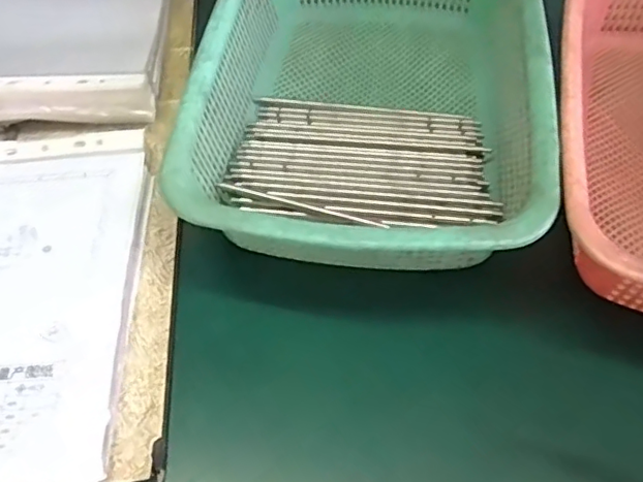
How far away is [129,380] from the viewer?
0.339 meters

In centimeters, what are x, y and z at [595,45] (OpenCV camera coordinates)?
(20.8, -14.8, 44.4)

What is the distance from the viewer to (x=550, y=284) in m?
0.349

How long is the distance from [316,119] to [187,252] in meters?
0.138

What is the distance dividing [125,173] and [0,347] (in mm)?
131

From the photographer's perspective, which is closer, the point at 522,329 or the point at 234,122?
the point at 522,329

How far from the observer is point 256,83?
17.93 inches

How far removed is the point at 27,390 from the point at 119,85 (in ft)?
0.708

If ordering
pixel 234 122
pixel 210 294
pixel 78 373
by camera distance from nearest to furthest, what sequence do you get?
pixel 78 373 < pixel 210 294 < pixel 234 122

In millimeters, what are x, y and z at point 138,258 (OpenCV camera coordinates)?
(-116, 11, 385)

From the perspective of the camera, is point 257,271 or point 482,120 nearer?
point 257,271

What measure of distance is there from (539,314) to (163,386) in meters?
0.216

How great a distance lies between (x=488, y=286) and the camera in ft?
1.164

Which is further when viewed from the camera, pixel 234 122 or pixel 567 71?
pixel 234 122

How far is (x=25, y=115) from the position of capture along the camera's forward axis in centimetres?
43.2

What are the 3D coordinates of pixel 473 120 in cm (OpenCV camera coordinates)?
(11.0, -8.8, 43.0)

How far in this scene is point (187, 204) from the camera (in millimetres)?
320

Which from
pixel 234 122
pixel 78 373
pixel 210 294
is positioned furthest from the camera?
pixel 234 122

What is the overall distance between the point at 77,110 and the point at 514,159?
1.018 feet

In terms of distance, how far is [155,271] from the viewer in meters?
0.380

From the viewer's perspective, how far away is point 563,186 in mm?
313

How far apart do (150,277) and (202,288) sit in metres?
0.034

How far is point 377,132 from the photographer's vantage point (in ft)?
1.400
